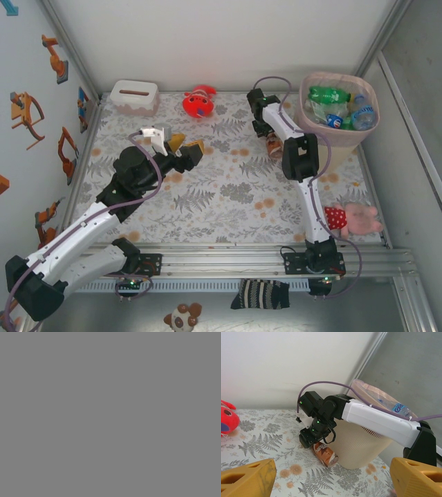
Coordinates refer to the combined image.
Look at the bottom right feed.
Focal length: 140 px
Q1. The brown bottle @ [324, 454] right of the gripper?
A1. no

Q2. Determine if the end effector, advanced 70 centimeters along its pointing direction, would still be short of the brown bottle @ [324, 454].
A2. no

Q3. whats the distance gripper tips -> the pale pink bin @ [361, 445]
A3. roughly 41.8 centimeters

